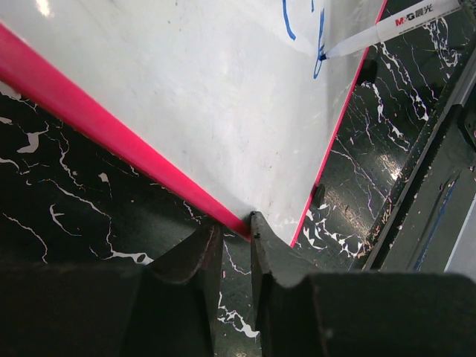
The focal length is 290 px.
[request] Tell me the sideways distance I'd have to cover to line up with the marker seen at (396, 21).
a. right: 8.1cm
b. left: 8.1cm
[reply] a. right: 8.1cm
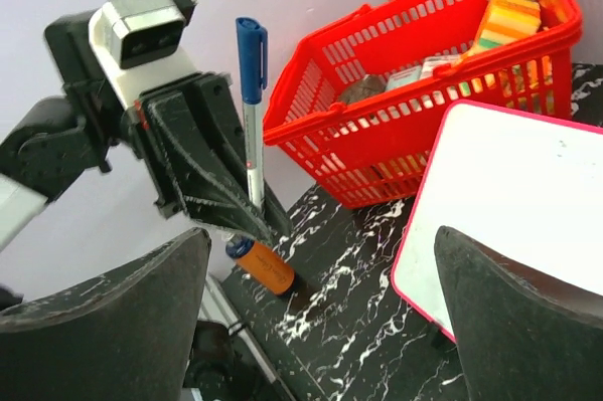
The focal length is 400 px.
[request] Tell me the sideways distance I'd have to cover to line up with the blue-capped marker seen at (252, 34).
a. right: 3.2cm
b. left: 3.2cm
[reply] b. left: 3.2cm
